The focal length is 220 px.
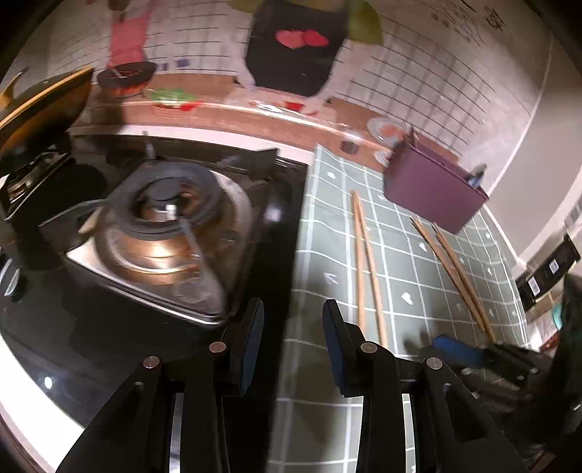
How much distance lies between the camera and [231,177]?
271mm

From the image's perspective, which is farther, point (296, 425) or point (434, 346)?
point (434, 346)

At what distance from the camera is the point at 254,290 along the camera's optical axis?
18.4 centimetres

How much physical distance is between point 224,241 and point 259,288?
0.187 feet

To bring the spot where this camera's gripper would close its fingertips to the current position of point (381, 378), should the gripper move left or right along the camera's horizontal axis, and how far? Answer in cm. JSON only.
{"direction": "right", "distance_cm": 2.9}

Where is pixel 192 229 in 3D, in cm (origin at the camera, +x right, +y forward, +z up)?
(-8.4, 17.5, 1.4)

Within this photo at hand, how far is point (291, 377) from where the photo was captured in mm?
141

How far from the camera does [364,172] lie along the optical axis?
395 millimetres

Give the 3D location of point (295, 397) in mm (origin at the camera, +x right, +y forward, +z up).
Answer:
(2, 131, -106)

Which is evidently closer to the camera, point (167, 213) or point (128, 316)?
point (128, 316)

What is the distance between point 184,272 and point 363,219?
8.95 inches

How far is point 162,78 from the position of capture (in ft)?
1.001

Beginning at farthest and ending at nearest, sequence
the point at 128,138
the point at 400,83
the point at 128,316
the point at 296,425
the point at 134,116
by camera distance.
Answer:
the point at 134,116 → the point at 128,138 → the point at 400,83 → the point at 128,316 → the point at 296,425

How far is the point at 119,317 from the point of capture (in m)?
0.134

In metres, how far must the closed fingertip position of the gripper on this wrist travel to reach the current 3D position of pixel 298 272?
0.076

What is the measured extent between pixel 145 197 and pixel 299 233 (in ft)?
0.554

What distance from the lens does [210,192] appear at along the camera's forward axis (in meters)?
0.204

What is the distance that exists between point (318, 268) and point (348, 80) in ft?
1.083

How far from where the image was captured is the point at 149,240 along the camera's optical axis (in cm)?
15.9

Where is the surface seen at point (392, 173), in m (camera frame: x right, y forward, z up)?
(0.172, 0.342, 0.125)

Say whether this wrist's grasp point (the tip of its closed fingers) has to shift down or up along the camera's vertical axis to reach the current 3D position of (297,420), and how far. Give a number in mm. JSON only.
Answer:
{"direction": "down", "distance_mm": 84}

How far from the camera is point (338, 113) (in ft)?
1.156

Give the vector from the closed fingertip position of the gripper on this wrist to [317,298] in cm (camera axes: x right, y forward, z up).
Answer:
(2.2, 6.3, -1.1)

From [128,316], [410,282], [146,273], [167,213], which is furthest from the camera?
[410,282]

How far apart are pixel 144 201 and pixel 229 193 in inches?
3.97
